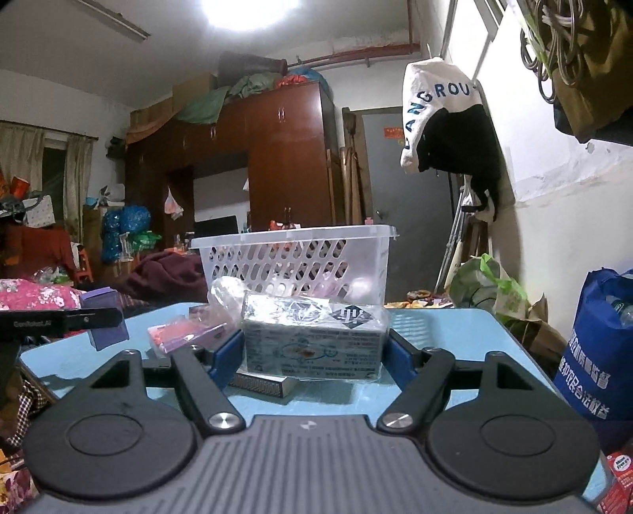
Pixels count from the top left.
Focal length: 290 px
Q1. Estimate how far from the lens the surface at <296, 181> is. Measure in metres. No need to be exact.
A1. Depth: 2.54 m.

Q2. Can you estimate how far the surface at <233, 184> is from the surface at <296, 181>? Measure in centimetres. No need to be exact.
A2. Around 105 cm, point to point.

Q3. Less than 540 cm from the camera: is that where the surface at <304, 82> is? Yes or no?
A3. Yes

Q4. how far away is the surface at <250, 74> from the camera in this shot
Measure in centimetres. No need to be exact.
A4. That's 263 cm.

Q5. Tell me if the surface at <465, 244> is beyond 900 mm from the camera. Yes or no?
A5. Yes

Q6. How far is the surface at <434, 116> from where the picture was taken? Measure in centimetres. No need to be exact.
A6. It's about 109 cm away.

